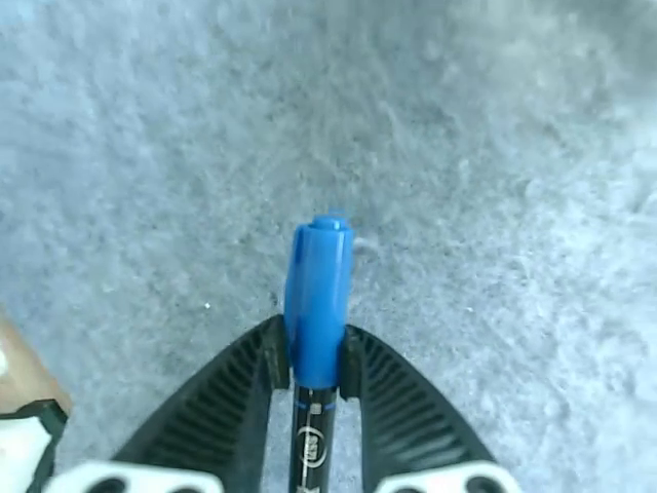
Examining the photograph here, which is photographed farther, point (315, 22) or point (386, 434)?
point (315, 22)

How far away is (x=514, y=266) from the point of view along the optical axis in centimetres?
15.9

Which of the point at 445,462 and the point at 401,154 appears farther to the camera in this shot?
the point at 401,154

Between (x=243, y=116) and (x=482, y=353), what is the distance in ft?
0.381

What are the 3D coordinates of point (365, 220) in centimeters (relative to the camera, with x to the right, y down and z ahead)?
(0.9, -0.9, 15.9)

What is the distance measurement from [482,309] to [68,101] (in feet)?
0.524

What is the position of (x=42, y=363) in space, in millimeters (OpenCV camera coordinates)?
(-103, 40, 160)

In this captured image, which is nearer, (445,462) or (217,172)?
(445,462)

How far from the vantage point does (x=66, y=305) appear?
0.523 ft

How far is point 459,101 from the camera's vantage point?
158 mm

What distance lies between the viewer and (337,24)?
0.158 meters

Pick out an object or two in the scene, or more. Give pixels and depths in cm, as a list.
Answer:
- blue marker (315, 288): 11.1 cm

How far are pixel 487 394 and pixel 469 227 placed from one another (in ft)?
0.191

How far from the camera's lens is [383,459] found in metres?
0.081

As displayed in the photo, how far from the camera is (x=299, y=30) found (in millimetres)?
158

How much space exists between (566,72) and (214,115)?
0.397 feet

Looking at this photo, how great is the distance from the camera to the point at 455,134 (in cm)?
15.9

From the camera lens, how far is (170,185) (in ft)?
0.524
